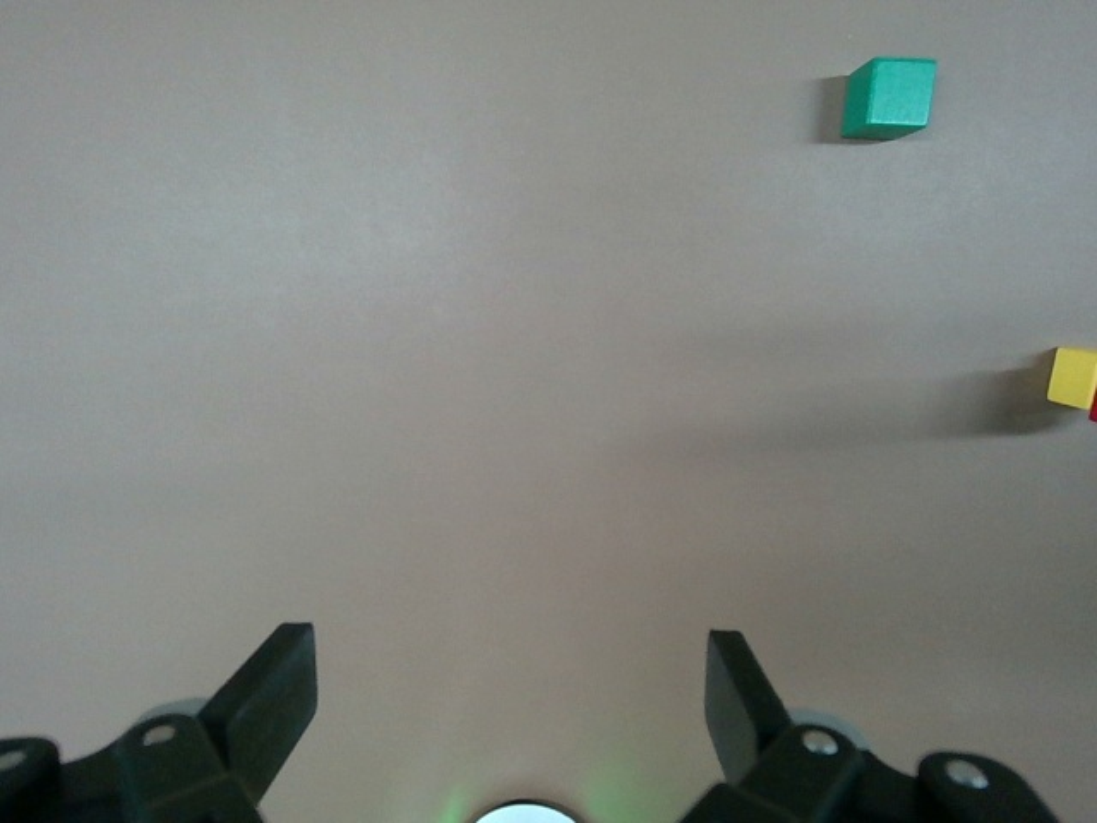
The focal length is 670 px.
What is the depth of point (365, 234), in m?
0.59
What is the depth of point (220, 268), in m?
0.59
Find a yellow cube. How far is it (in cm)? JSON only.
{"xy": [1072, 376], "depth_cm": 58.7}
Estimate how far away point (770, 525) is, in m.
0.64
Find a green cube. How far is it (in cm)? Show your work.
Location: (890, 98)
Edge pixels: (846, 95), (930, 101)
Apparent span = sqrt((930 - 846)^2 + (101 - 95)^2) = 84 px
Physical span: about 6.3 cm
Depth = focal length * physical span / apparent span = 670 * 6.3 / 84 = 50.2 cm
